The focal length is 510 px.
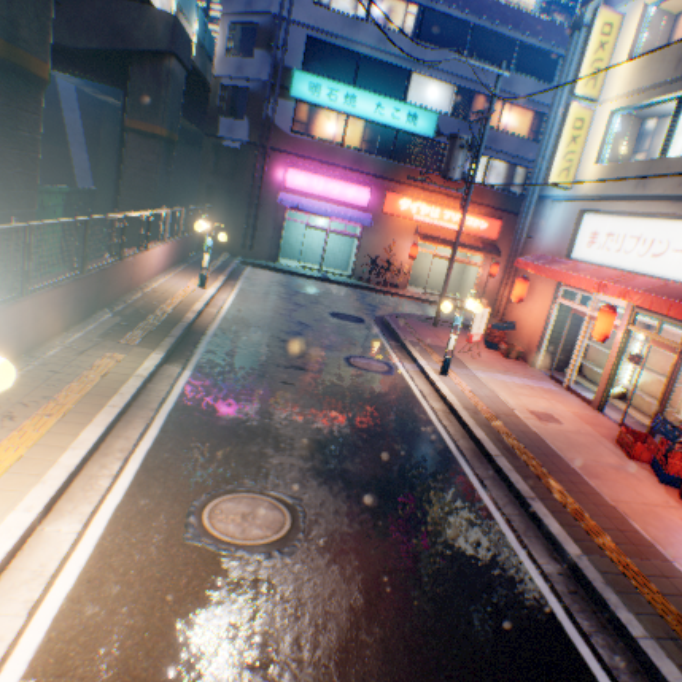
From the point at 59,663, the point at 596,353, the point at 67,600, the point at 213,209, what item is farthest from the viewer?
the point at 213,209

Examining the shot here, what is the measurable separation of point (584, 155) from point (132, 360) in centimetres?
1466

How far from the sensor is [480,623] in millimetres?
5210

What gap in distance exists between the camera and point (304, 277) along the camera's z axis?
27.3 meters

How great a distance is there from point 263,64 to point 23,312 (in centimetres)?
2172

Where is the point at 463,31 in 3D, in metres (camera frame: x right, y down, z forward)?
(6.67, -16.56, 27.00)

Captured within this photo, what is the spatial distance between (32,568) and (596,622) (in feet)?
19.4

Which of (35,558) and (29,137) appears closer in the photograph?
(35,558)

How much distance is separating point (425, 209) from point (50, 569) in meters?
26.6

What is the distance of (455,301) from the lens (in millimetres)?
30184

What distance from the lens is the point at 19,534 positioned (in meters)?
5.18

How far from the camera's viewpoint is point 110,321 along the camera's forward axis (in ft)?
40.2

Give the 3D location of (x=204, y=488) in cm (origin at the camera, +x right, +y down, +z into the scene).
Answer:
(-173, 192, 681)

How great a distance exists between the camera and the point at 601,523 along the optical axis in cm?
729

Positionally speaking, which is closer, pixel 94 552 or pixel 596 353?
pixel 94 552

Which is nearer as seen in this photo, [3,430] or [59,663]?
[59,663]

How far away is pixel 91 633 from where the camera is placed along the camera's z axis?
4.48 m

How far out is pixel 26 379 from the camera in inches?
336

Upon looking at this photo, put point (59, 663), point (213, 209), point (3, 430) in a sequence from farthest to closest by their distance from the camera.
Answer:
point (213, 209) > point (3, 430) > point (59, 663)

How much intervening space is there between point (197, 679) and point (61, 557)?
198cm

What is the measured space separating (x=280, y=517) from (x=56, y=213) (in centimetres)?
4379

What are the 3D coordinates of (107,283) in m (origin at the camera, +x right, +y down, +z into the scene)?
(-5.52, -1.36, 13.06)

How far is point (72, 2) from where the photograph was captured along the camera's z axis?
20594 mm
